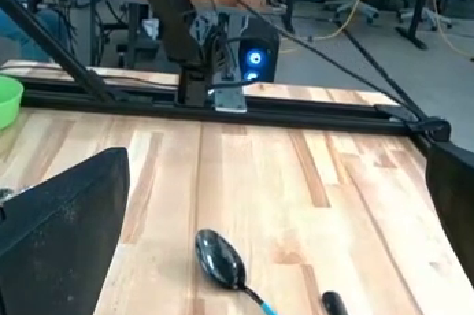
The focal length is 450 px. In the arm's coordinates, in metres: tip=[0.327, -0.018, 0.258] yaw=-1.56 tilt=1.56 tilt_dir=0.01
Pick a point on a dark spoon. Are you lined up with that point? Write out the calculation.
Dark spoon: at (333, 303)
Spot straight below the gripper: below the image
Gap right in the image ≈ 0.091 m
Gap up in the image ≈ 0.218 m
Image right, in the arm's axes = (cos(yaw), sin(yaw)) = (cos(-1.56), sin(-1.56)) = (0.011, -1.000)
Image up, in the arm's axes = (-sin(yaw), cos(yaw)) = (1.000, 0.011)
Move = gap right * image right + gap up * image up = 0.091 * (0.011, -1.000) + 0.218 * (1.000, 0.011) = (0.219, -0.089) m
New position = tip + move = (0.327, -0.018) + (0.219, -0.089) = (0.546, -0.107) m
Length of the move = sqrt(0.219^2 + (-0.089)^2) = 0.236 m
Lined up (within 0.02 m)? 0.236 >= 0.02, so no
